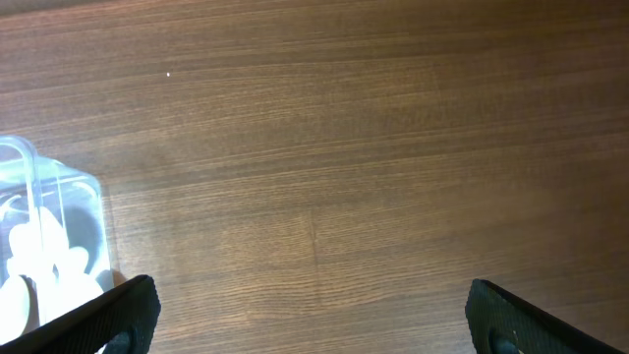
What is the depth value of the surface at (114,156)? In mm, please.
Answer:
Measured from the camera, the surface at (114,156) is 341 mm away.
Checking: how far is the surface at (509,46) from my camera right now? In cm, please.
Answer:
The camera is separated from the surface at (509,46) by 38.0 cm.
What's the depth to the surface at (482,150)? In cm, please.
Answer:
In this image, the depth of the surface at (482,150) is roughly 35.4 cm.
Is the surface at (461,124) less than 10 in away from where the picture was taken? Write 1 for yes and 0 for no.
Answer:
0
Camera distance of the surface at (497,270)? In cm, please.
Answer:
The z-distance from the camera to the surface at (497,270) is 33.1 cm.
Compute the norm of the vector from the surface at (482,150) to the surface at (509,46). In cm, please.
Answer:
As the crow flies, the surface at (482,150) to the surface at (509,46) is 13.9 cm.
